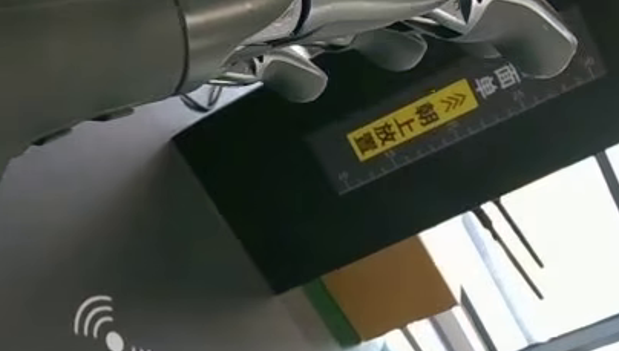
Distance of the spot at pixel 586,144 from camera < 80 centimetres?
Yes.

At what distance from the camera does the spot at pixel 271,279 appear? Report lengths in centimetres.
Close to 53.4 centimetres.

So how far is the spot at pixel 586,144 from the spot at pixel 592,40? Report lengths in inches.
They're about 2.8 inches apart.

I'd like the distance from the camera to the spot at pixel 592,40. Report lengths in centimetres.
I'd say 41.8 centimetres.

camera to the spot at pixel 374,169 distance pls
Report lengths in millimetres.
That's 482 millimetres.

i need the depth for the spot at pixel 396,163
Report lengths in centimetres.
The depth is 47.6 centimetres.

